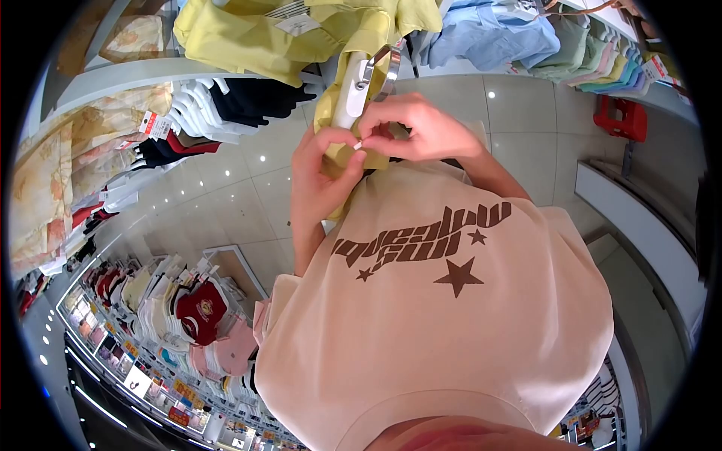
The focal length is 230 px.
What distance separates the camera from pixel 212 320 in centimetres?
147.7

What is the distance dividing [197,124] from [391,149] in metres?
0.83

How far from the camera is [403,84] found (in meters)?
1.26

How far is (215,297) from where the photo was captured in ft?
5.09

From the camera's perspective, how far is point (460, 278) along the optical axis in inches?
8.15

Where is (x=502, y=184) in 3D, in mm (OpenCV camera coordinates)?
(212, -69, 298)

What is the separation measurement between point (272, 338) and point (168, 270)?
2117mm

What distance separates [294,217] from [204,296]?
5.714 ft

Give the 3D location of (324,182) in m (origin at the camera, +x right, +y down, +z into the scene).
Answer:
(-0.045, -0.056, 0.268)

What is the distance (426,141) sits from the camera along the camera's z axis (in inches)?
9.40

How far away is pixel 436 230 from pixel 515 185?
0.20 m

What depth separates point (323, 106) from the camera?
0.806ft

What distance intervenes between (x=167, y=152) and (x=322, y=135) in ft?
3.68

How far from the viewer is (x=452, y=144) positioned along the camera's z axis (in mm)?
239

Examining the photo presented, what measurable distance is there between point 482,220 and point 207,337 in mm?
1981

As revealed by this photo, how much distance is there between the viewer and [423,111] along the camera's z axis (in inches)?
8.34

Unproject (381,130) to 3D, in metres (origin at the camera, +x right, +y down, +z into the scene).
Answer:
(0.025, -0.132, 0.287)

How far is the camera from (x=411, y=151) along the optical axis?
0.815 feet
